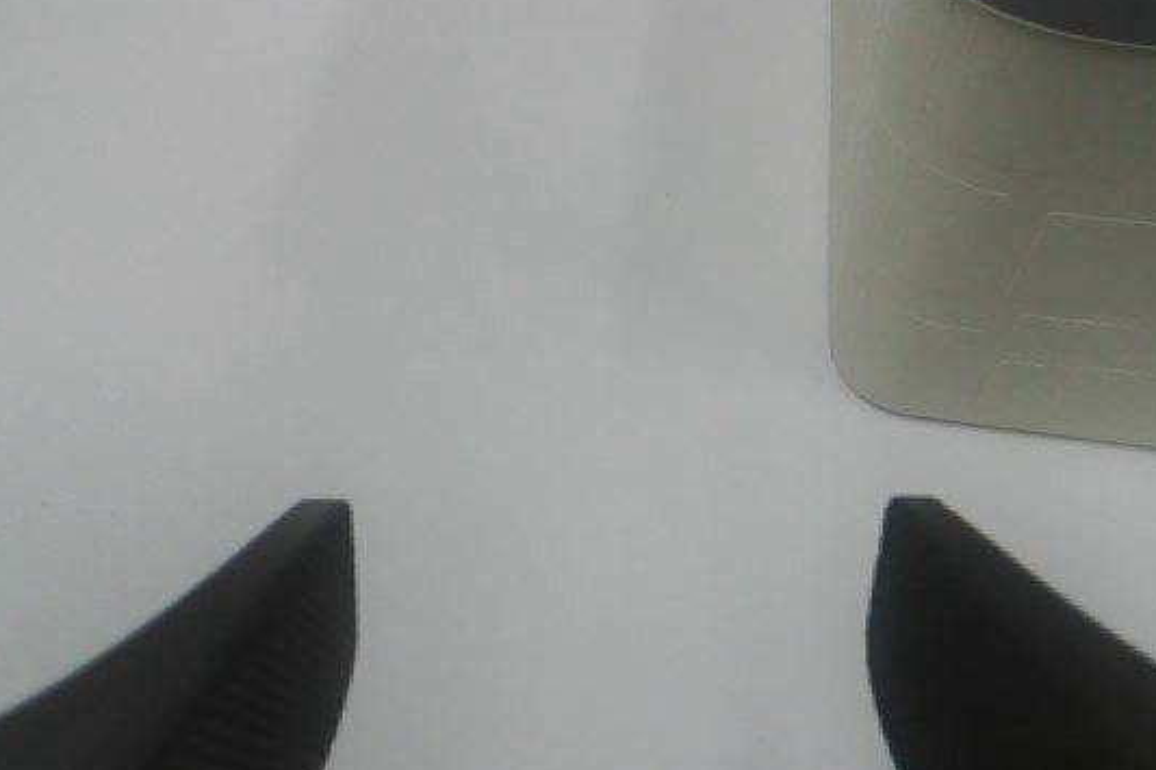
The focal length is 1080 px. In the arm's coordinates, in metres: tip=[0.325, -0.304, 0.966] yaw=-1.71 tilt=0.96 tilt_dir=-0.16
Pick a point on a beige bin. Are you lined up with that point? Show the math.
Beige bin: at (1050, 246)
Where the gripper would land if lowered vertically: below the picture
Offset right in the picture ≈ 0.146 m
Offset up in the picture ≈ 0.160 m
Picture right, in the arm's axes = (cos(yaw), sin(yaw)) = (cos(-1.71), sin(-1.71)) = (-0.139, -0.990)
Picture up, in the arm's axes = (-sin(yaw), cos(yaw)) = (0.990, -0.139)
Move = offset right · picture right + offset up · picture up = 0.146 · (-0.139, -0.990) + 0.160 · (0.990, -0.139) = (0.138, -0.167) m
Target = tip + move = (0.325, -0.304) + (0.138, -0.167) = (0.463, -0.471) m
Length of the move = √(0.138² + (-0.167)²) = 0.217 m
Lined up (within 0.02 m)? 0.217 ≥ 0.02, so no
